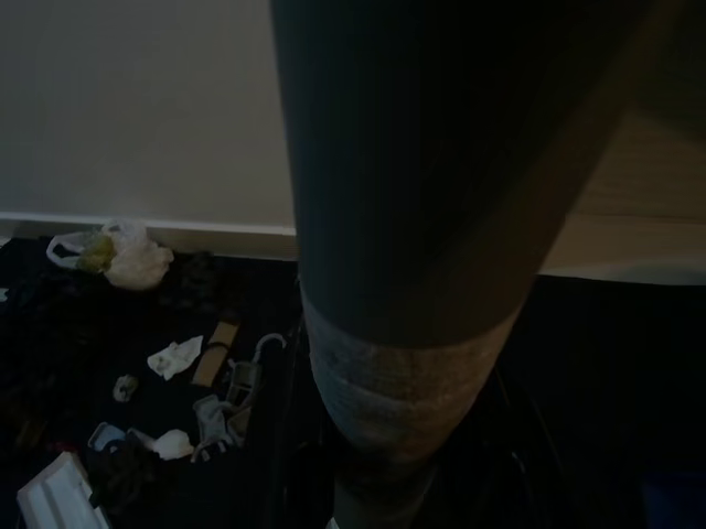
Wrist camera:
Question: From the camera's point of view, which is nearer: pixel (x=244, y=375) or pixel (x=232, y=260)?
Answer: pixel (x=244, y=375)

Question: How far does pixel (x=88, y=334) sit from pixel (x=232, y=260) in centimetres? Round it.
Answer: 29

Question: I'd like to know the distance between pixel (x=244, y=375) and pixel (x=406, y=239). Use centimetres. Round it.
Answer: 75

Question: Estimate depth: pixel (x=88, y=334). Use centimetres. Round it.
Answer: 79

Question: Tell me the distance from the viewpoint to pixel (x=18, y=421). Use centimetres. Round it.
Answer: 73

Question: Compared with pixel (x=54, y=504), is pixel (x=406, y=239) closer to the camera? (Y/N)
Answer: Y

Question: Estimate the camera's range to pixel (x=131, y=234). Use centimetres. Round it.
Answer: 84

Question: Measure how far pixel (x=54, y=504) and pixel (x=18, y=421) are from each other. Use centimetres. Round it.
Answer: 15

